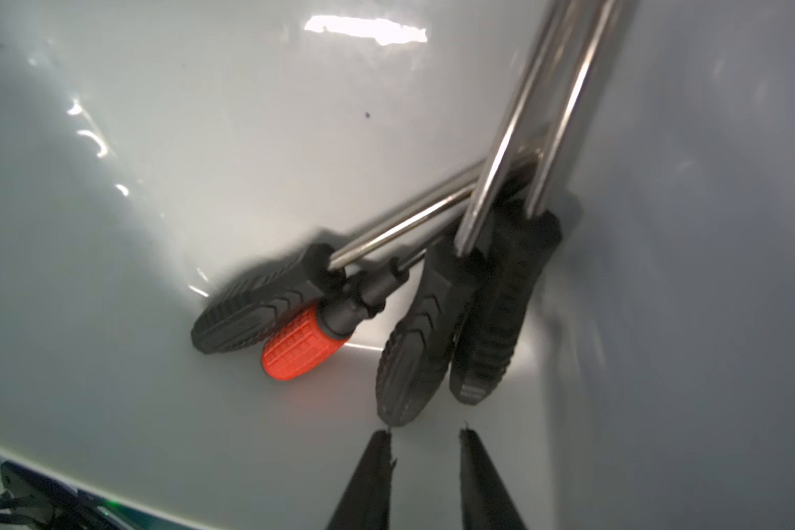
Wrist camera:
- what depth is the screwdriver near column 257, row 304 at
- 12.0 centimetres
- Forward gap along the approach axis between gripper tips and the orange handle near column 301, row 345?
- 4.0 centimetres
- How much lateral travel brings the tool tip in line with the orange handle near column 301, row 345?
- left by 4.7 centimetres
- left or right for the screwdriver near column 257, row 304
- left
- How big a vertical shift, in the tool frame, aims the gripper at the screwdriver near column 257, row 304?
- up by 2.3 centimetres
